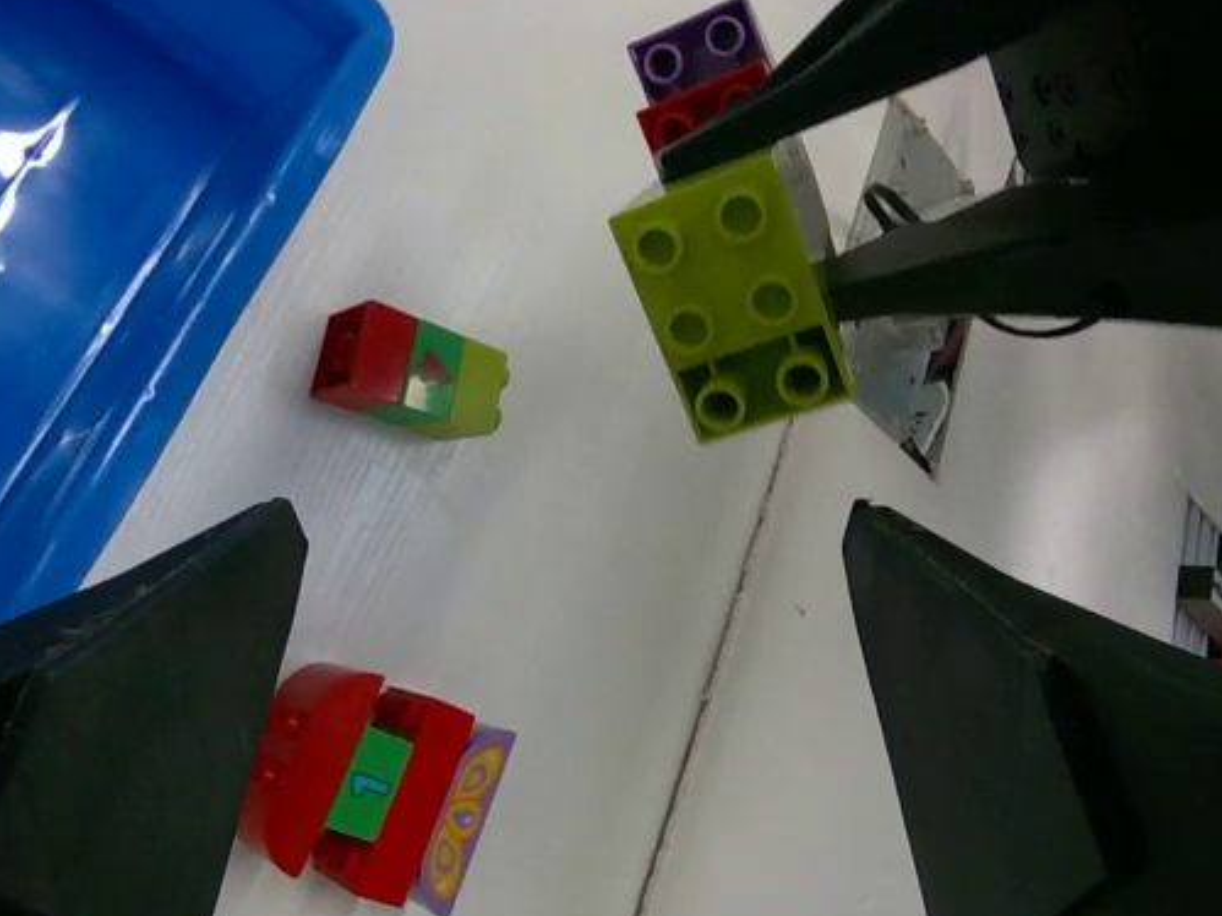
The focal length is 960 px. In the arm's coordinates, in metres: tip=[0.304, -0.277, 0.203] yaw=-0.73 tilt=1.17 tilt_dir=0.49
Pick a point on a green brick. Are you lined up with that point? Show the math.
Green brick: pixel (366, 797)
Where the gripper would land if lowered vertically: (195, 550)
Offset right in the picture ~ 0.050 m
Offset up in the picture ~ -0.077 m
Picture right, in the arm's axes = (cos(yaw), sin(yaw)) = (cos(-0.73), sin(-0.73)) = (0.745, -0.667)
Picture up, in the arm's axes = (-sin(yaw), cos(yaw)) = (0.667, 0.745)
Move = offset right * picture right + offset up * picture up = 0.050 * (0.745, -0.667) + (-0.077) * (0.667, 0.745) = (-0.014, -0.091) m
Goal = tip + move = (0.304, -0.277) + (-0.014, -0.091) = (0.290, -0.368) m
Distance to move = sqrt((-0.014)**2 + (-0.091)**2) = 0.092 m
Lined up (within 0.02 m)? 0.092 >= 0.02, so no
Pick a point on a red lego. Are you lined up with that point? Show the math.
Red lego: pixel (677, 116)
Where the gripper would land if lowered vertically: (195, 550)
Offset right in the picture ~ 0.051 m
Offset up in the picture ~ 0.094 m
Picture right, in the arm's axes = (cos(yaw), sin(yaw)) = (cos(-0.73), sin(-0.73)) = (0.745, -0.667)
Picture up, in the arm's axes = (-sin(yaw), cos(yaw)) = (0.667, 0.745)
Move = offset right * picture right + offset up * picture up = 0.051 * (0.745, -0.667) + 0.094 * (0.667, 0.745) = (0.101, 0.036) m
Goal = tip + move = (0.304, -0.277) + (0.101, 0.036) = (0.405, -0.241) m
Distance to move = sqrt(0.101**2 + 0.036**2) = 0.107 m
Lined up (within 0.02 m)? 0.107 >= 0.02, so no
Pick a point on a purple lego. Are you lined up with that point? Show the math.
Purple lego: pixel (718, 37)
Where the gripper would land if lowered vertically: (195, 550)
Offset right in the picture ~ 0.065 m
Offset up in the picture ~ 0.119 m
Picture right, in the arm's axes = (cos(yaw), sin(yaw)) = (cos(-0.73), sin(-0.73)) = (0.745, -0.667)
Picture up, in the arm's axes = (-sin(yaw), cos(yaw)) = (0.667, 0.745)
Move = offset right * picture right + offset up * picture up = 0.065 * (0.745, -0.667) + 0.119 * (0.667, 0.745) = (0.128, 0.045) m
Goal = tip + move = (0.304, -0.277) + (0.128, 0.045) = (0.432, -0.232) m
Distance to move = sqrt(0.128**2 + 0.045**2) = 0.136 m
Lined up (within 0.02 m)? 0.136 >= 0.02, so no
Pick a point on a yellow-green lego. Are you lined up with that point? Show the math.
Yellow-green lego: pixel (726, 280)
Where the gripper would land if lowered vertically: (195, 550)
Offset right in the picture ~ 0.031 m
Offset up in the picture ~ 0.044 m
Picture right, in the arm's axes = (cos(yaw), sin(yaw)) = (cos(-0.73), sin(-0.73)) = (0.745, -0.667)
Picture up, in the arm's axes = (-sin(yaw), cos(yaw)) = (0.667, 0.745)
Move = offset right * picture right + offset up * picture up = 0.031 * (0.745, -0.667) + 0.044 * (0.667, 0.745) = (0.052, 0.012) m
Goal = tip + move = (0.304, -0.277) + (0.052, 0.012) = (0.356, -0.265) m
Distance to move = sqrt(0.052**2 + 0.012**2) = 0.053 m
Lined up (within 0.02 m)? 0.053 >= 0.02, so no
